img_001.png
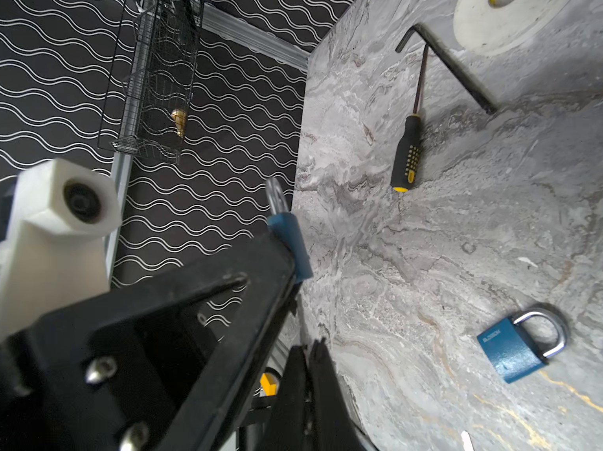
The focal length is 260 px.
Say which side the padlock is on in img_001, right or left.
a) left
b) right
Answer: b)
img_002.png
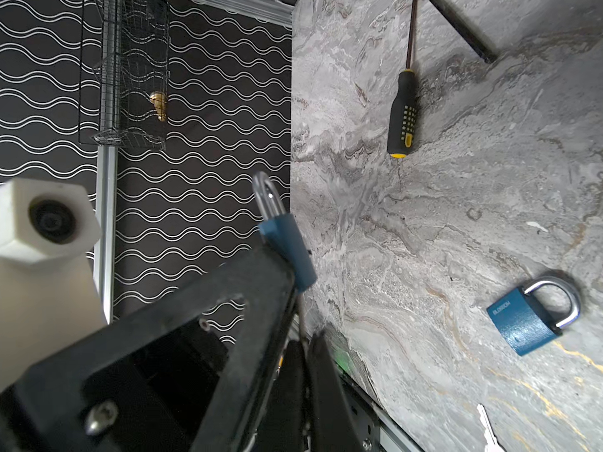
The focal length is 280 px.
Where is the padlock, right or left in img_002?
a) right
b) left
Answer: a)
